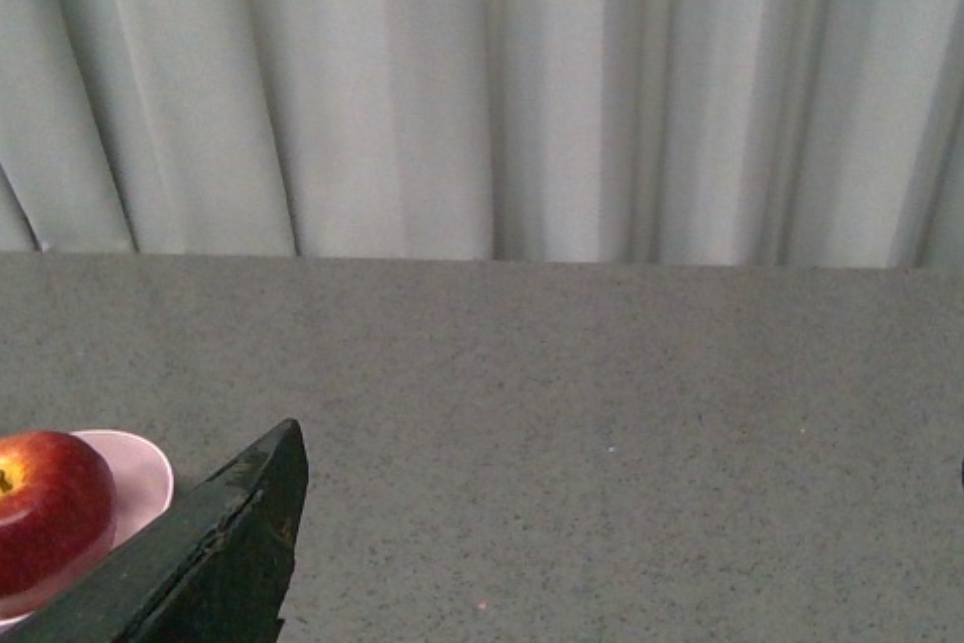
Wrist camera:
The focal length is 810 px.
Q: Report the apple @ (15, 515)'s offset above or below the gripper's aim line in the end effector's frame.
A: 21.1 centimetres down.
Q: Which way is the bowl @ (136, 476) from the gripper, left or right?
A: Left.
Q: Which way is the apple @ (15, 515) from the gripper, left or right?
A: Left.
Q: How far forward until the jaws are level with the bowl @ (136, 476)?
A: Around 24.3 centimetres.
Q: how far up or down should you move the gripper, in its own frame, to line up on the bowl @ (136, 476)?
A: 25.3 centimetres down.
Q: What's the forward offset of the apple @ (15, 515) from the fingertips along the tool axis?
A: Around 17.7 centimetres.
